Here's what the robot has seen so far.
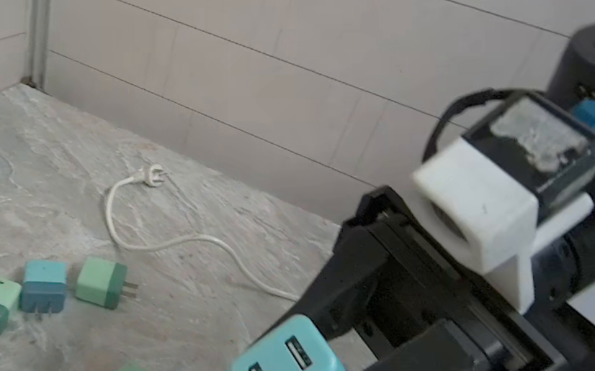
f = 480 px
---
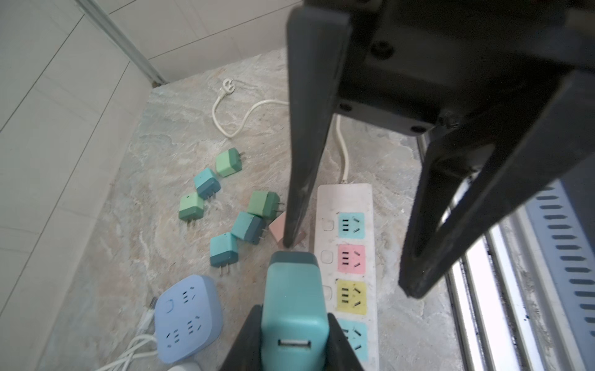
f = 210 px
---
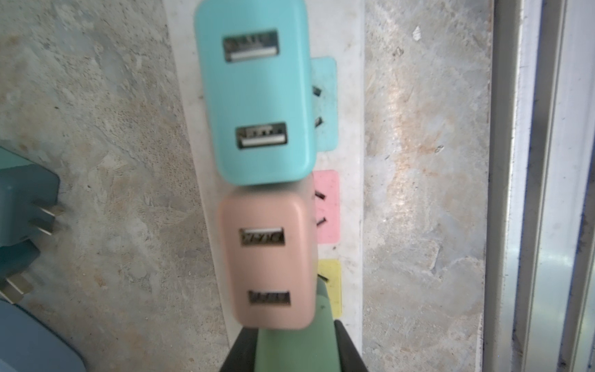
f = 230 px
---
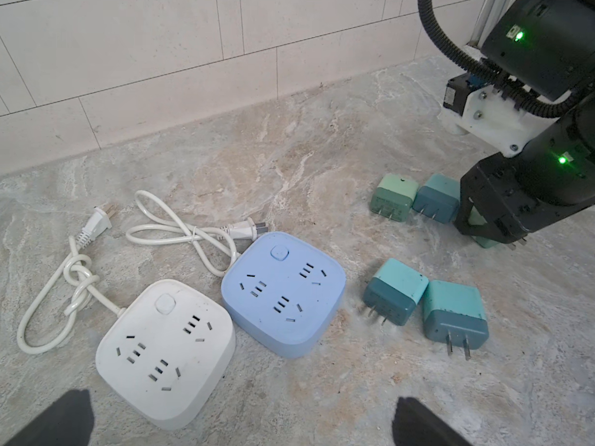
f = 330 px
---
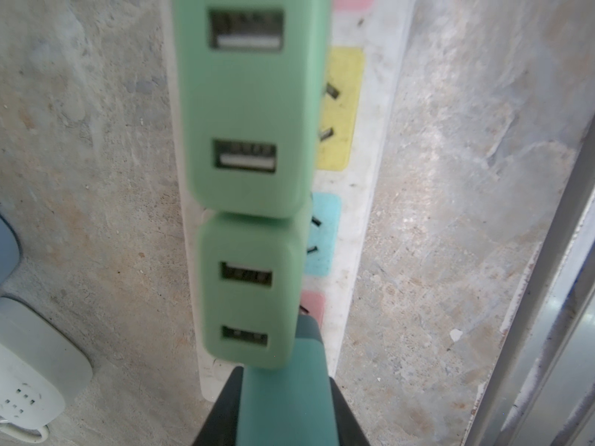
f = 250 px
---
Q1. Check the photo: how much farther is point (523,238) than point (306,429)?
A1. ~6.7 centimeters

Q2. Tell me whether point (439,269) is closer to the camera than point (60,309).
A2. Yep

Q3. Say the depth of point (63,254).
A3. ~15.4 centimeters

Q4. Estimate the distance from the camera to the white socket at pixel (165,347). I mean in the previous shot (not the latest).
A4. ~25.6 centimeters

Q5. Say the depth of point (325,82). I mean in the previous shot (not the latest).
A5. ~65.9 centimeters

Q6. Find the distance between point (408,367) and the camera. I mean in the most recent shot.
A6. ~16.1 centimeters

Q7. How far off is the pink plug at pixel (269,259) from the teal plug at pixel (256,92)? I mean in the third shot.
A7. ~4.0 centimeters

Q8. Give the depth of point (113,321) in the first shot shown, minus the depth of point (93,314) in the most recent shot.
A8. 28.2 centimeters

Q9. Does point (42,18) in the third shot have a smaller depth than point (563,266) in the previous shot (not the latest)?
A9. Yep

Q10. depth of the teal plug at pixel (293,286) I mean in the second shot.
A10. ~8.8 centimeters

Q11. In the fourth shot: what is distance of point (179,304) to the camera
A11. ~28.2 centimeters

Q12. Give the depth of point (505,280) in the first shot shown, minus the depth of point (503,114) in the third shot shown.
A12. 8.5 centimeters

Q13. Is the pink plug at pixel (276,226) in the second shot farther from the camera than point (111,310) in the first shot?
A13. Nope

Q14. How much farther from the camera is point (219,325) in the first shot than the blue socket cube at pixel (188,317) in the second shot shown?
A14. 20.1 centimeters

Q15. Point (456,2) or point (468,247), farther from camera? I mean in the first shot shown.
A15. Point (456,2)

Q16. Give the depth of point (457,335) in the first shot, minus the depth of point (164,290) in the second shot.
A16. -15.6 centimeters

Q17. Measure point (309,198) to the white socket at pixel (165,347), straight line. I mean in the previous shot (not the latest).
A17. ~24.2 centimeters

